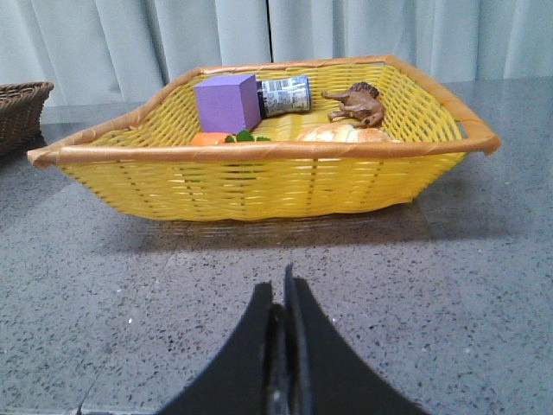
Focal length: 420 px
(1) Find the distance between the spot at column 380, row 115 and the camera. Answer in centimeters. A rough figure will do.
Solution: 49 cm.
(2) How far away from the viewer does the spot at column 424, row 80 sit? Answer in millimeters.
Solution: I'd estimate 412 mm.
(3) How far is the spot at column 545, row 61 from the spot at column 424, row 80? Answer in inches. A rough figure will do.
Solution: That's roughly 16 in.
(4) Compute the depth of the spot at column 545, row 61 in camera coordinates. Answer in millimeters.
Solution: 687 mm.
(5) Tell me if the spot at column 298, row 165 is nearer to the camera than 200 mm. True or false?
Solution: false
